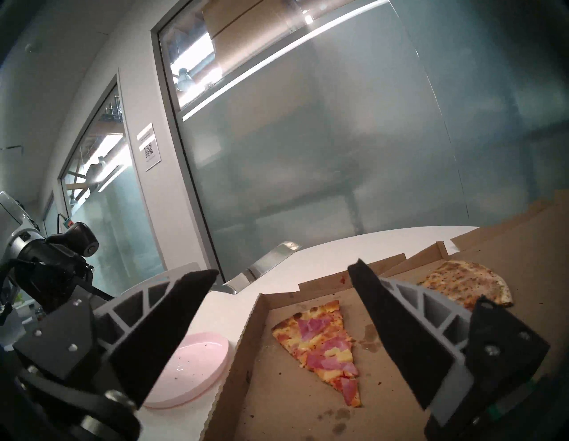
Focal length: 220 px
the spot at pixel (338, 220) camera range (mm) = 1017
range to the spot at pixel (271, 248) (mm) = 1226
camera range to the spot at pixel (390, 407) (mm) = 172
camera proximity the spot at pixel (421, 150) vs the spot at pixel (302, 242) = spot at pixel (421, 150)
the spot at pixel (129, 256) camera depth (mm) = 2147
